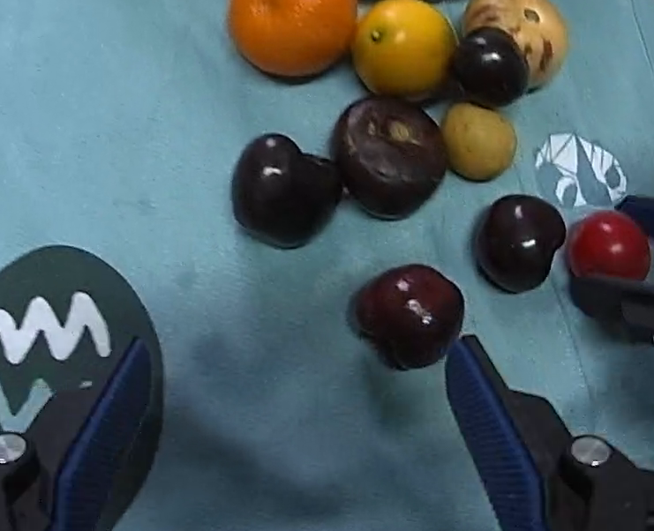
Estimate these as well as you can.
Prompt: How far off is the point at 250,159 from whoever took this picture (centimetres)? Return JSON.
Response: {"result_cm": 15.5}

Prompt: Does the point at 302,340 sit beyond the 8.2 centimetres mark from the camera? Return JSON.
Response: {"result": true}

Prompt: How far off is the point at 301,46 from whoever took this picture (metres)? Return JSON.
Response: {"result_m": 0.170}

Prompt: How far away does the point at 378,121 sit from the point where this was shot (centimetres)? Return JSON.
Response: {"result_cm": 17.2}

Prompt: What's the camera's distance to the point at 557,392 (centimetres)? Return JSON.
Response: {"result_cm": 17.3}

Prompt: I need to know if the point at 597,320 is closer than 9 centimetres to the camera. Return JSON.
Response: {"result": false}

